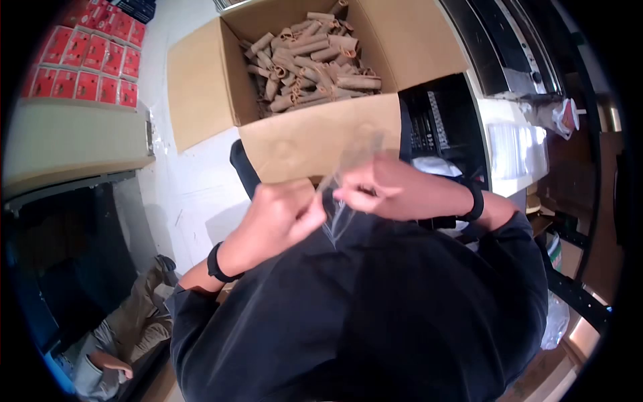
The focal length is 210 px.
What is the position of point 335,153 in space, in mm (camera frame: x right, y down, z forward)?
(41, -95, 404)

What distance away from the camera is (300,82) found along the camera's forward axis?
0.468 meters

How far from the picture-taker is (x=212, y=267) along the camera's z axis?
0.856ft

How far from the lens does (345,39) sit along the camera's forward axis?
1.246 ft

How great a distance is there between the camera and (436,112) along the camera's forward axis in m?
0.775

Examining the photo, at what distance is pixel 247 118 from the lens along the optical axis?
49.8cm

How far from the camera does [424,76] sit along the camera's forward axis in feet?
0.923

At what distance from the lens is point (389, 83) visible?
373mm

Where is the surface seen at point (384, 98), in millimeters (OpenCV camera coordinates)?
(135, -199, 350)

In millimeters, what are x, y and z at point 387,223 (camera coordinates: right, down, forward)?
(120, 38, 329)

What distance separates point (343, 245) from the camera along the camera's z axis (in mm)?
303

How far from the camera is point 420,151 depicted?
72.9cm

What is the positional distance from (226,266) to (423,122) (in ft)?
2.396
